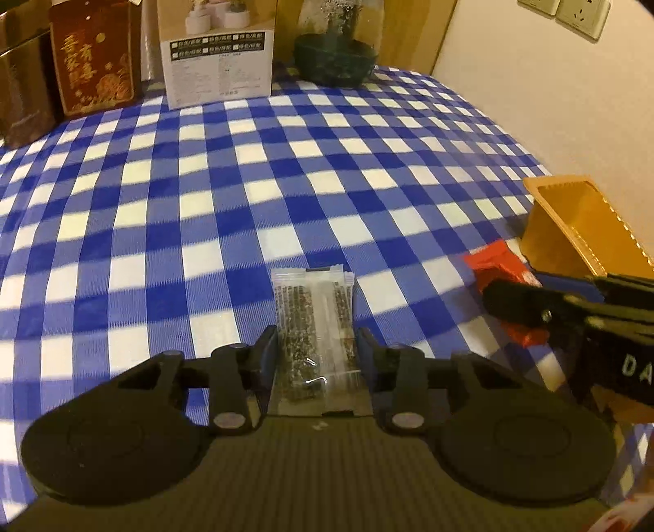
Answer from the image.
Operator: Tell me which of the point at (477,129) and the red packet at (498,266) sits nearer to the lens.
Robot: red packet at (498,266)
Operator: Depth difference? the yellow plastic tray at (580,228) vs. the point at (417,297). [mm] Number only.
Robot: 91
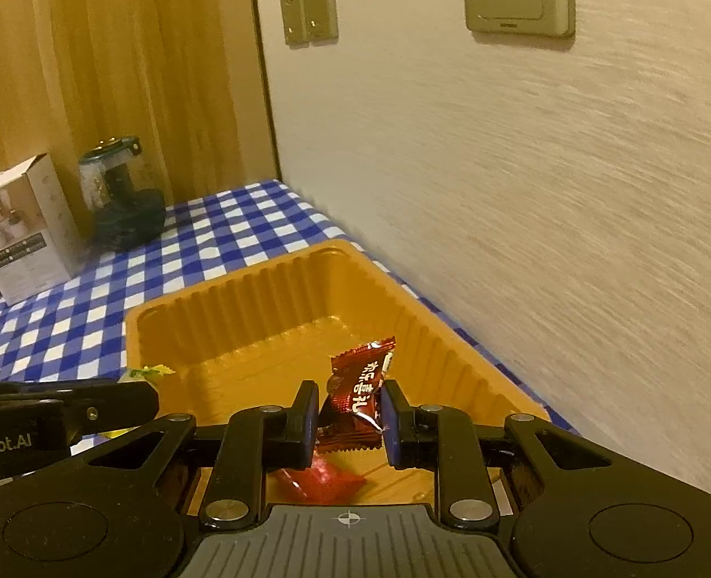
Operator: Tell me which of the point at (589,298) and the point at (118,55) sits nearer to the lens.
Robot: point at (589,298)
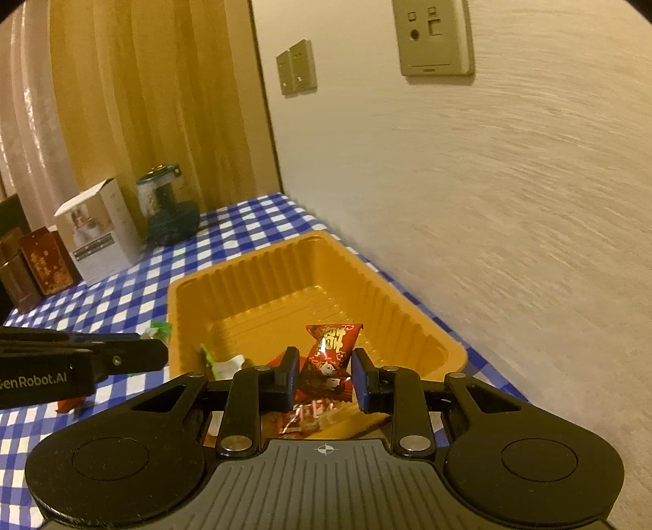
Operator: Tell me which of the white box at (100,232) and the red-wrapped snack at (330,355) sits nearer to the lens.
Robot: red-wrapped snack
